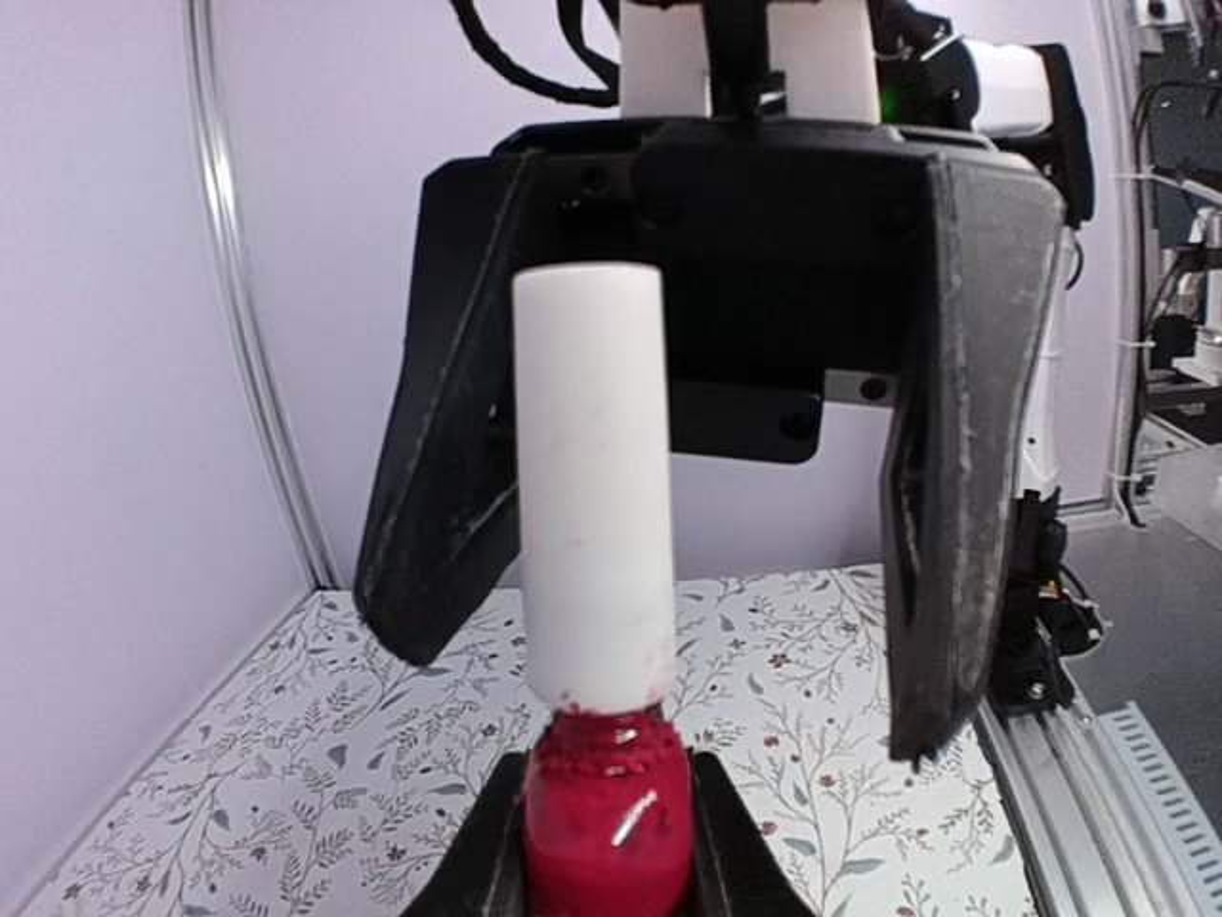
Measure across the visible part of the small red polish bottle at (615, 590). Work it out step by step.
Physical size ≈ 1.5 cm
Endpoints: (524, 592), (673, 589)
Size in the image = √((673 − 524)² + (592 − 589)²) = 149 px
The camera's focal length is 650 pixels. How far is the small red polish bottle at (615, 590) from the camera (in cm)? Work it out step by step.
Distance from the camera = focal length × physical size / size in the image = 650 × 1.5 / 149 = 6.5 cm
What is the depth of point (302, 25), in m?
0.593
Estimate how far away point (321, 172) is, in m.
0.652
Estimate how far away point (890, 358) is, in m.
0.115
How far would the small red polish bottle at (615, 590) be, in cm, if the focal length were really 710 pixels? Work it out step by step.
Distance from the camera = focal length × physical size / size in the image = 710 × 1.5 / 149 = 7.1 cm
